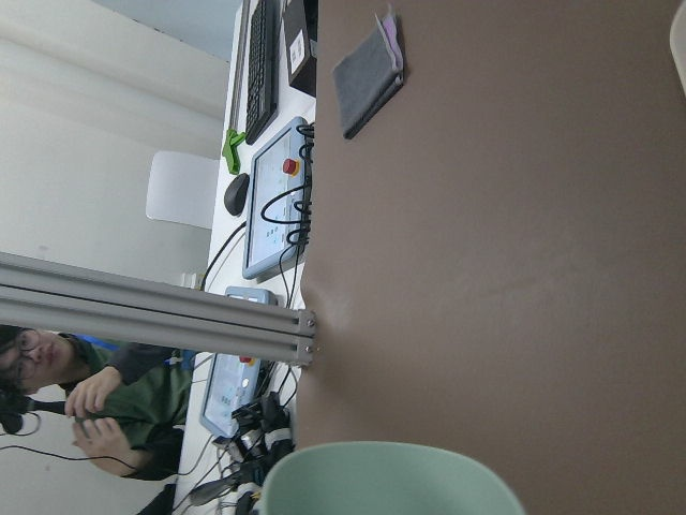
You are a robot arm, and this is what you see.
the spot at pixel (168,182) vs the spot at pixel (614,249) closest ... the spot at pixel (614,249)
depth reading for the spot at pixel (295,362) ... 24.3 inches
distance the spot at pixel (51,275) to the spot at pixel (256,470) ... 18.2 inches
